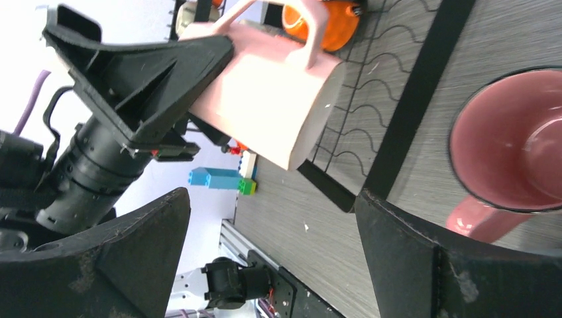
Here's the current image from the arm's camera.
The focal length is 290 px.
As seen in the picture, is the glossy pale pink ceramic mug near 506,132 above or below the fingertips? above
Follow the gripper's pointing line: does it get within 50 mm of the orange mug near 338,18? nope
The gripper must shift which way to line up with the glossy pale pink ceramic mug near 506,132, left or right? right
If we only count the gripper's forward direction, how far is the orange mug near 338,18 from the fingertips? around 33.5 cm
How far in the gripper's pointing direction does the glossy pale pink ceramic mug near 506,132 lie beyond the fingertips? around 7.4 cm
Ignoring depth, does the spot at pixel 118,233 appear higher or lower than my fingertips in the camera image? lower
